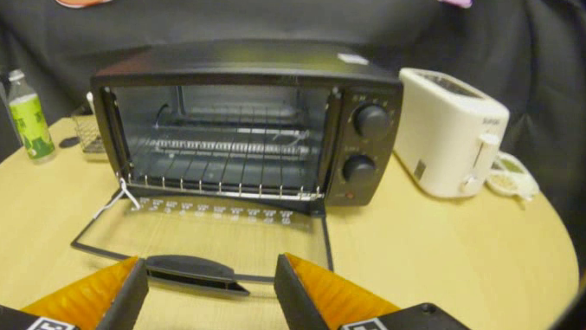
Input: Need the camera-distance difference: the black toaster oven at [250, 126] minus the worktop at [0, 243].
1. 0.262 m 2. 0.172 m
Output: 1. 0.262 m
Input: Need the camera-distance difference: pixel [176, 49] minus pixel [223, 268].
1. 0.249 m 2. 0.143 m
Output: 2. 0.143 m
Input: Need the camera-distance difference: pixel [198, 138] minus pixel [80, 272].
1. 0.135 m 2. 0.192 m
Output: 2. 0.192 m
Input: Need the camera-distance difference: pixel [189, 206] minus pixel [351, 320].
1. 0.142 m 2. 0.255 m 3. 0.460 m
Output: 2. 0.255 m
Input: Length of the straight line joining the worktop at [0, 243] and the black toaster oven at [250, 126]?
1. 0.826 m 2. 0.448 m
Output: 2. 0.448 m
Input: Pixel [389, 140] — depth?
1. 0.290 m 2. 0.543 m
Output: 1. 0.290 m
